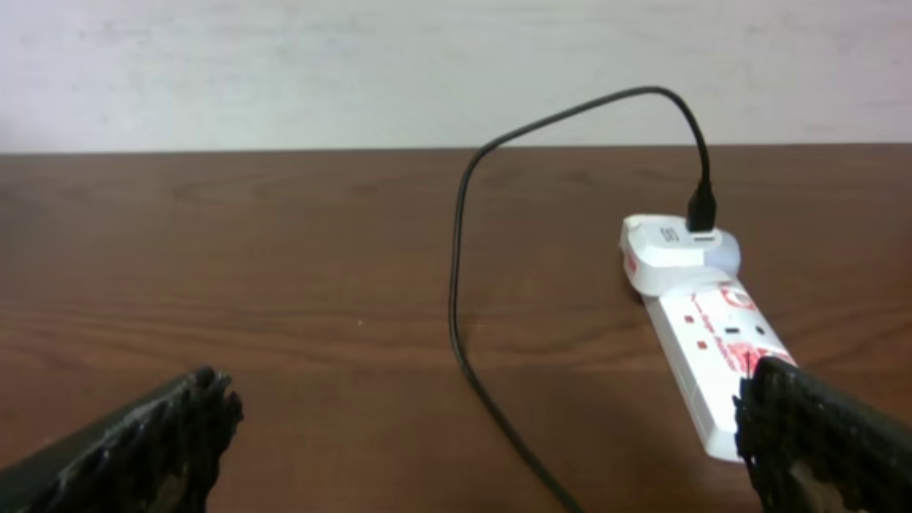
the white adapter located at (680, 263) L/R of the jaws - Right.
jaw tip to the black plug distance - 287 mm.
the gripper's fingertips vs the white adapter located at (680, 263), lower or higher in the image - Lower.
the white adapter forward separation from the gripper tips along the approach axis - 216 mm.
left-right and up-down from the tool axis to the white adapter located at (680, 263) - Right by 128 mm, then down by 87 mm.
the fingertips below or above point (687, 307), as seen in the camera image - Below.
